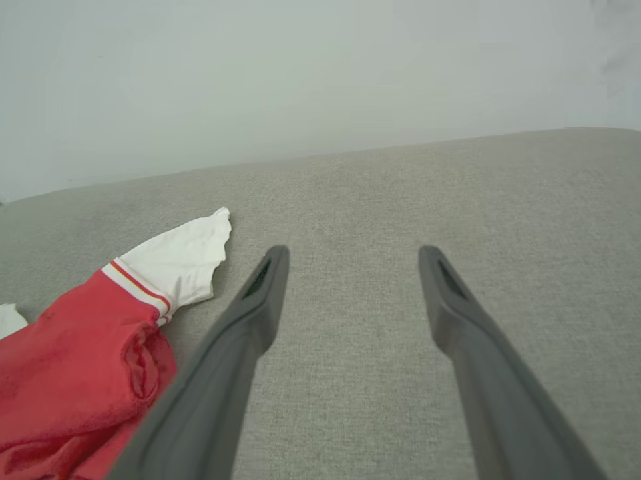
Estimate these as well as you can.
Input: Is the garment seen at (50, 374) nearer to the point the photo was taken from than the spot at pixel (527, 61)? Yes or no?
Output: Yes
Input: What's the camera's distance to the spot at pixel (278, 376)? Use a full sentence.
Output: The spot at pixel (278, 376) sits 22.0 cm from the camera.
Input: How far back from the lens is the spot at pixel (485, 455)? Use a full sentence.
Output: The distance from the camera to the spot at pixel (485, 455) is 6.0 cm.
Input: Next, the distance between the garment seen at (50, 374) and the spot at pixel (485, 455). Use a full sentence.
Output: The straight-line distance between the garment seen at (50, 374) and the spot at pixel (485, 455) is 25.6 cm.
